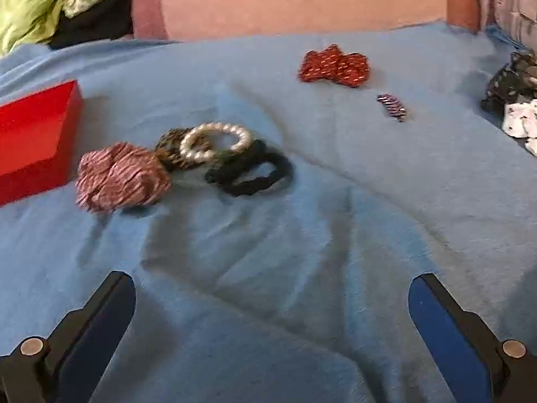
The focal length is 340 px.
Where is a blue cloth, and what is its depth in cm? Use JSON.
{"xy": [273, 361], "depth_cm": 15.7}
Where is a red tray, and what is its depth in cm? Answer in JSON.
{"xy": [9, 154], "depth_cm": 35.3}
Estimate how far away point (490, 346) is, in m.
0.064
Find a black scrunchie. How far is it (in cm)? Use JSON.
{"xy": [224, 174], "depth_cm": 27.9}
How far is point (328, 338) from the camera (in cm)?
16.8
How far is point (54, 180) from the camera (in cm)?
29.3
